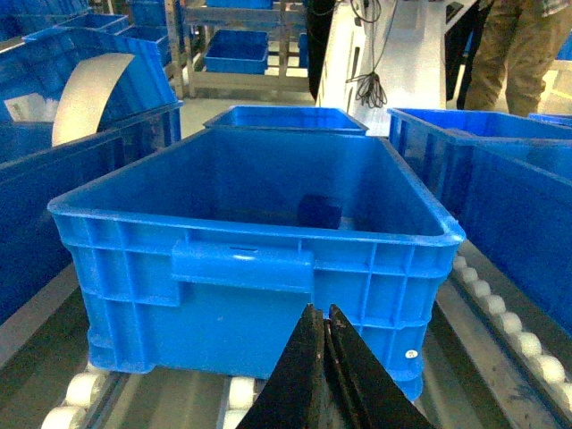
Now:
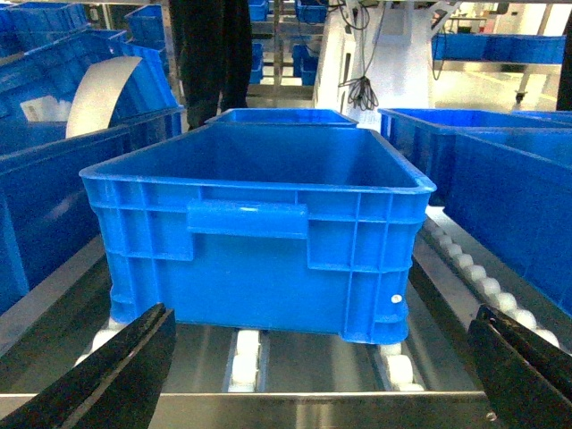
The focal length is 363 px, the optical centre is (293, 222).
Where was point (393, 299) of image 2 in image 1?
[408, 355]
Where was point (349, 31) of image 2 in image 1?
[358, 24]
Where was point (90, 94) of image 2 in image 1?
[78, 94]
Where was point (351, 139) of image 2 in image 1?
[361, 151]
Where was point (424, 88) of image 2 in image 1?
[435, 86]
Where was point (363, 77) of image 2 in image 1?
[372, 73]
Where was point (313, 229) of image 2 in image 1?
[318, 278]
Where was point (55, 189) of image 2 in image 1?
[33, 207]
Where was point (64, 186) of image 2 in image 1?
[44, 202]
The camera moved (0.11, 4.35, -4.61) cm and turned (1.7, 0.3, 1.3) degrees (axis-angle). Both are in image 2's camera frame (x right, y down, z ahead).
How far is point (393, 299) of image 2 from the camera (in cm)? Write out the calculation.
Match in image 1: (408, 355)
Lens distortion: small
With the camera's turn undone = (408, 355) rotated by (-1.7, -0.3, -1.3) degrees = (410, 364)
Parallax in y = 364 - 299 = 65 px
Pixels from centre = 364 - 222 = 142 px
Depth = (focal length * move down - pixels from centre * move ahead) / parallax = (363 * 4.35 - 142 * (-4.61)) / 65 = (1579.05 - (-654.62)) / 65 = 2233.67 / 65 = 34.4 cm
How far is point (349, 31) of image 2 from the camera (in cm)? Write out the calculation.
Match in image 1: (358, 24)
Lens distortion: small
With the camera's turn undone = (358, 24) rotated by (-1.7, -0.3, -1.3) degrees = (351, 37)
Parallax in y = 37 - 31 = 6 px, too small to triangulate
Depth: about 139.3 cm
